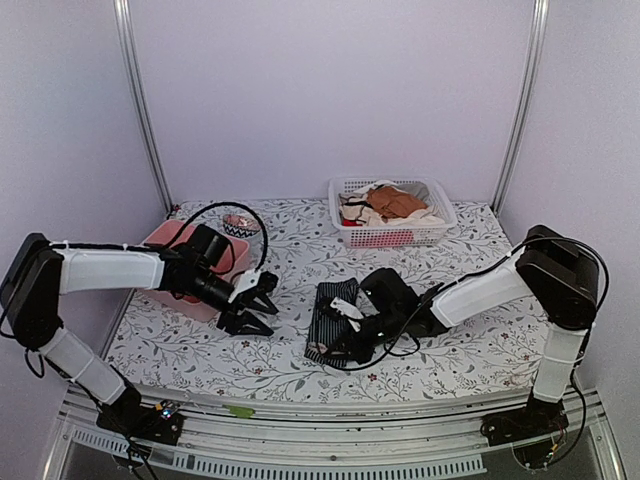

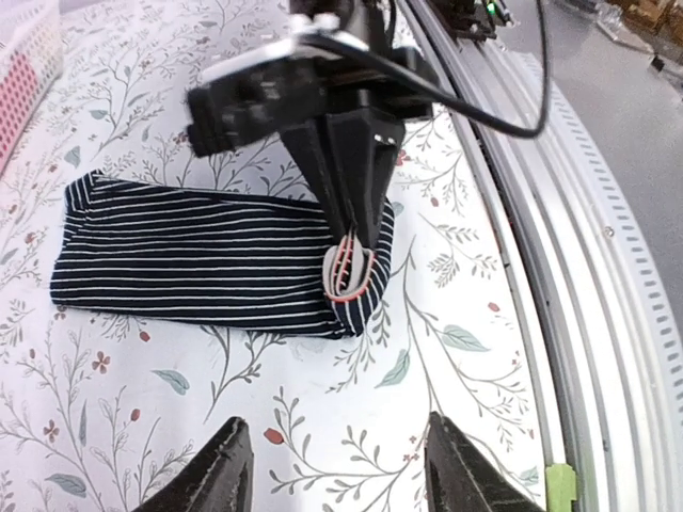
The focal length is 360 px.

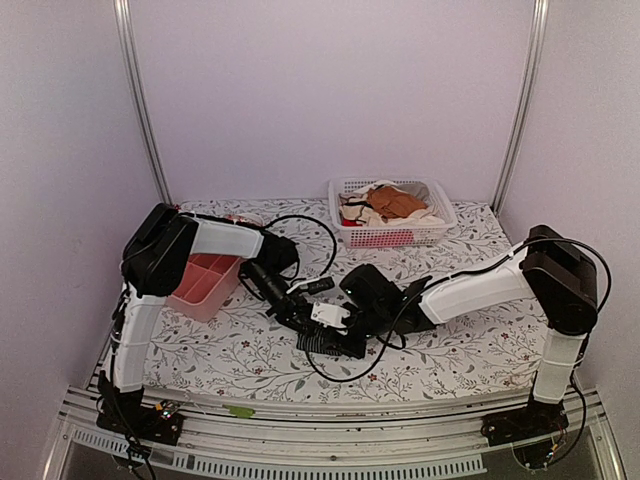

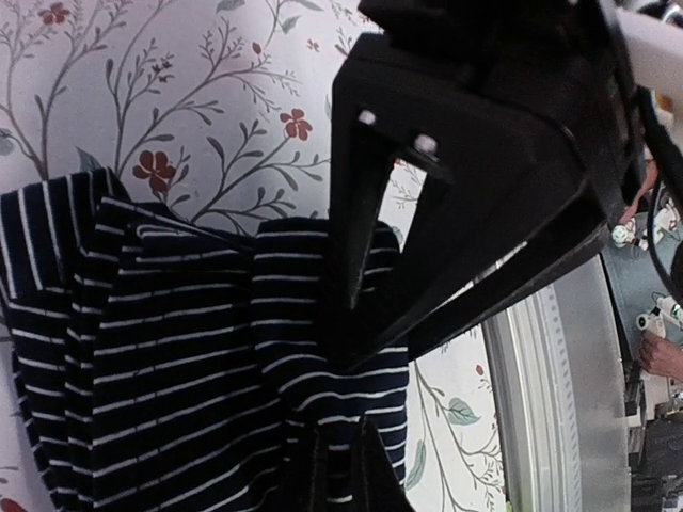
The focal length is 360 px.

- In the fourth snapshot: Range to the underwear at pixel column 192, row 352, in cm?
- About 8.6 cm
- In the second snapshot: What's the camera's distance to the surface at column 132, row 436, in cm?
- About 17.0 cm
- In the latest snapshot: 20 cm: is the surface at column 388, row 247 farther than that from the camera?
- No
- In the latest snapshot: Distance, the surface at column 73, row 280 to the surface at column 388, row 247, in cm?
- About 8.8 cm
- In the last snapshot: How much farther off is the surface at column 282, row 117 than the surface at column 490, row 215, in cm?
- About 9.7 cm
